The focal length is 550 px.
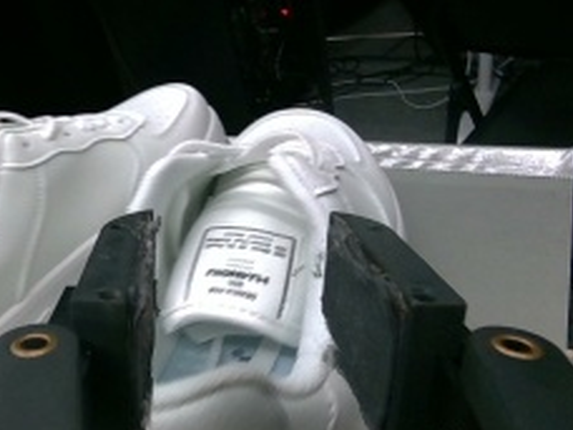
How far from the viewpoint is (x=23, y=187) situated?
9.31 inches

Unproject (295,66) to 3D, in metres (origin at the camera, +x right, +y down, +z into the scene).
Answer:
(0.026, -0.546, 2.048)

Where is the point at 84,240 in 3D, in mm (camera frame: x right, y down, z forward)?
(-106, 13, 275)

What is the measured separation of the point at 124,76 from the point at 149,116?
54.65 inches

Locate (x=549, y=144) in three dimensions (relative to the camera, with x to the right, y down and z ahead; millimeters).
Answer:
(440, -120, 1018)

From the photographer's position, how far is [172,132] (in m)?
0.331

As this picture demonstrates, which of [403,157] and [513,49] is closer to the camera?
[403,157]

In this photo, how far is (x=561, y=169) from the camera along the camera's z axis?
31.5 centimetres

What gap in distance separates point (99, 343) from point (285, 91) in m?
2.044

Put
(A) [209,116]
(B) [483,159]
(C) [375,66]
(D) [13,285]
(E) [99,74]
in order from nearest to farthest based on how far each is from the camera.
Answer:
(D) [13,285] < (B) [483,159] < (A) [209,116] < (E) [99,74] < (C) [375,66]

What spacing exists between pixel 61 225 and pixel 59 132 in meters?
0.049

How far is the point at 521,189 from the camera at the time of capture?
312mm

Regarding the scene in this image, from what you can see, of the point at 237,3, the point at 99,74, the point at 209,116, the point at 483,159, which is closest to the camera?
the point at 483,159

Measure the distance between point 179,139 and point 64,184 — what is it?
93 millimetres

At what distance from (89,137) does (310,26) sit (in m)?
1.713

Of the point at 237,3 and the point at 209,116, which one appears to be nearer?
the point at 209,116

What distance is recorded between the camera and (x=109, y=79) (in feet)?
5.448

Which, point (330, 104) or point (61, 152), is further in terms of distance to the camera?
point (330, 104)

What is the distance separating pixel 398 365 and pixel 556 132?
1078 mm

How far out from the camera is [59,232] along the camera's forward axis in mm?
259

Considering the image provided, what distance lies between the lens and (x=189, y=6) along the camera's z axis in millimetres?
1630

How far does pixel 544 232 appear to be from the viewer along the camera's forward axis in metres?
0.288

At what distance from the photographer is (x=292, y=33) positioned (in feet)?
6.454
